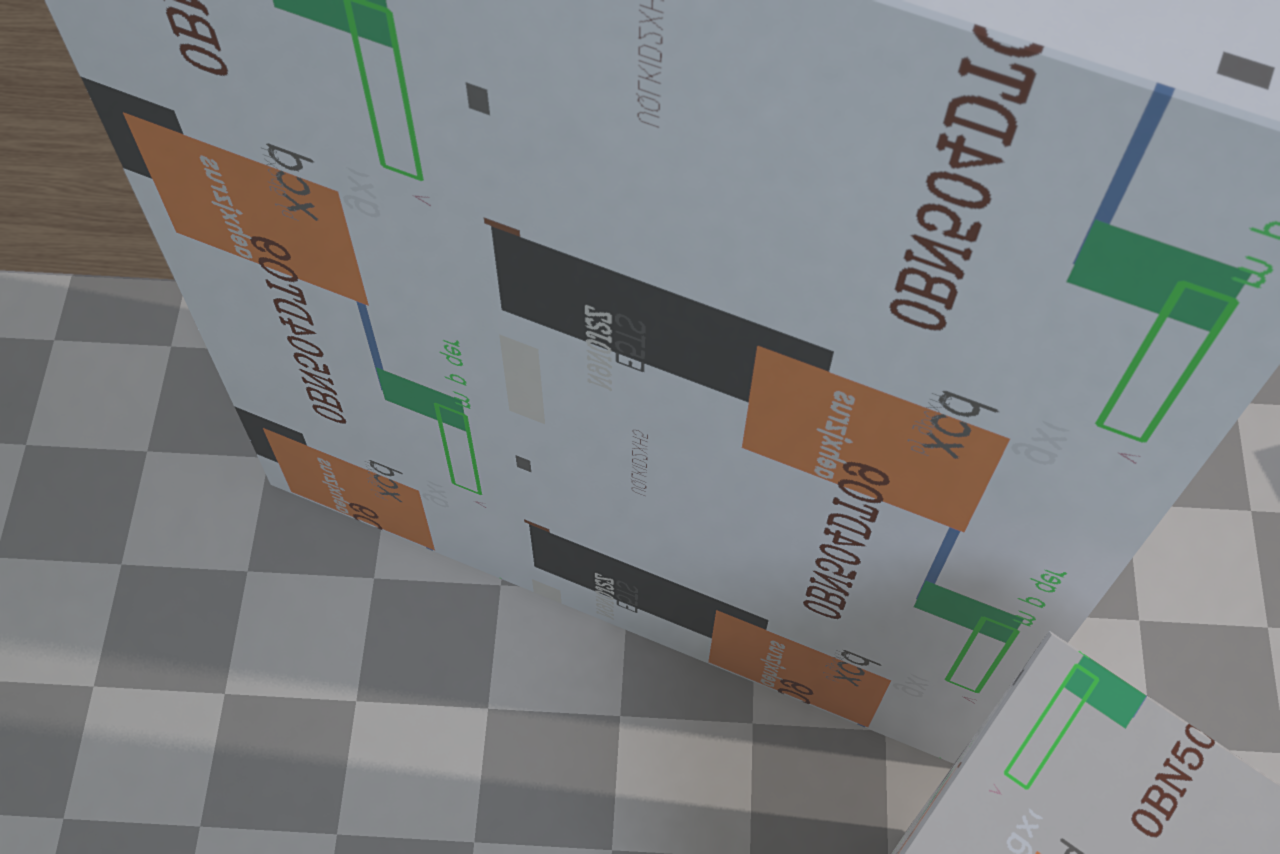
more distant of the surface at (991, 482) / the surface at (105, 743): The surface at (105, 743)
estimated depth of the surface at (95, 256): 54.2 in
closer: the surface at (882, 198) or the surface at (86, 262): The surface at (882, 198)
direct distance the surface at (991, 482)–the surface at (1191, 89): 4.5 in
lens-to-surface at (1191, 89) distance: 7.7 in
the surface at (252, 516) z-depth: 18.4 in
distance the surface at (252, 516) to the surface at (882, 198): 11.3 in
